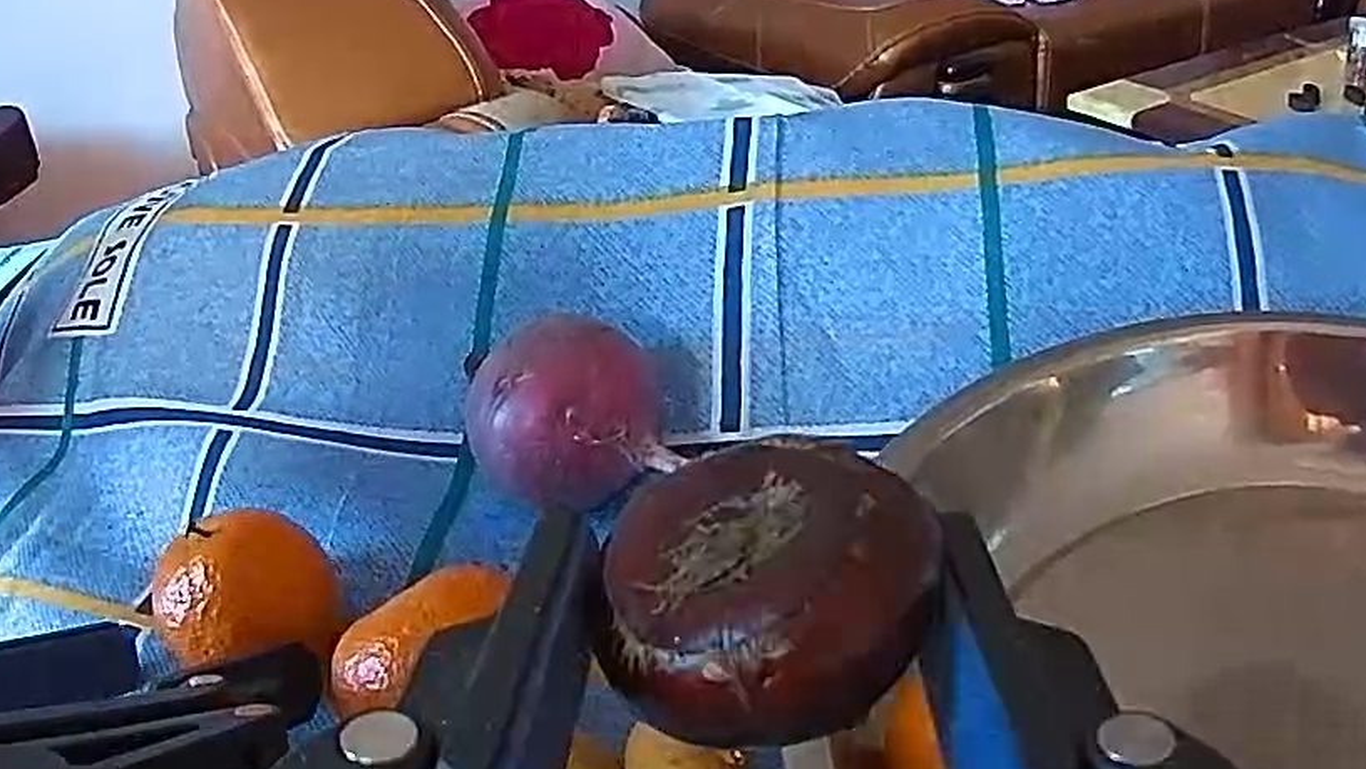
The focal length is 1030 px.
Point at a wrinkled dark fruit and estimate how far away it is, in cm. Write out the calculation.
Position in the image: (767, 577)
Edges: (604, 585), (930, 602)
Apparent size = √((930 − 604)² + (602 − 585)²) = 326 px
Real size ≈ 3.4 cm
Depth = focal length × real size ÷ apparent size = 1030 × 3.4 ÷ 326 = 10.7 cm
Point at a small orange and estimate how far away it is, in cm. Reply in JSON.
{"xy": [246, 577], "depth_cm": 20.1}
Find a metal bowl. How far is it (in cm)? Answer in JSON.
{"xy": [1288, 525], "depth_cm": 23.5}
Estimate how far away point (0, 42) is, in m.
1.79
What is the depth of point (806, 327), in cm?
30.2
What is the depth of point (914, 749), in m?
0.17
